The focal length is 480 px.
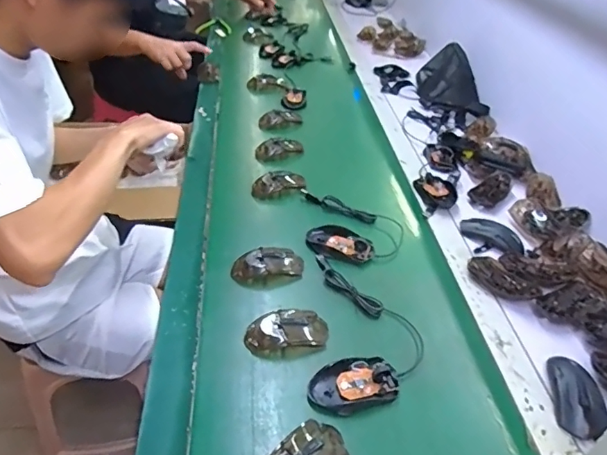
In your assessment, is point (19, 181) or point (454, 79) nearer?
point (19, 181)

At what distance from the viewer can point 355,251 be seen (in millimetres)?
791

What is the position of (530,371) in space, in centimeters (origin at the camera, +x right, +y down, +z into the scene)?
(31.1, 19.7, 65.3)

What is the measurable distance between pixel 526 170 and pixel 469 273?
1.223ft

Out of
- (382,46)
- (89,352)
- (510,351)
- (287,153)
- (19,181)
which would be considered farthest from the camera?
(382,46)

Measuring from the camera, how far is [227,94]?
1.266 metres

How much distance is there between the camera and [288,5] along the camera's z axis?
225.8 centimetres

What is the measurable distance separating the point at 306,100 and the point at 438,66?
41.8cm

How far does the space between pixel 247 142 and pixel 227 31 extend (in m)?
0.835

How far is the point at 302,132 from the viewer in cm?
115.8

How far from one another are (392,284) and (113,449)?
834 mm

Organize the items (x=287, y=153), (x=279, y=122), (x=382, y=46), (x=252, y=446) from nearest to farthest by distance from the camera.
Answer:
1. (x=252, y=446)
2. (x=287, y=153)
3. (x=279, y=122)
4. (x=382, y=46)

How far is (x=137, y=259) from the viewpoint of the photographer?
106.4 cm

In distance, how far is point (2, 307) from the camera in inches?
33.06

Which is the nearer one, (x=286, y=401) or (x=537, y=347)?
(x=286, y=401)

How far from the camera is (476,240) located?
858 millimetres

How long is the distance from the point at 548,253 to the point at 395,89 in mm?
726

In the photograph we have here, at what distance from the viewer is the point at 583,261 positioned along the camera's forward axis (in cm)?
83.5

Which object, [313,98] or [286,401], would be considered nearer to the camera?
[286,401]

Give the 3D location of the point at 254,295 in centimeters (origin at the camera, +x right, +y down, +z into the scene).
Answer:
(-7.3, 10.0, 70.6)

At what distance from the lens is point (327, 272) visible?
0.748 meters

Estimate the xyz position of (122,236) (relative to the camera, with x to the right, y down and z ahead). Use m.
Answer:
(-0.409, 0.020, 1.081)

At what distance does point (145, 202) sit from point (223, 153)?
0.396m
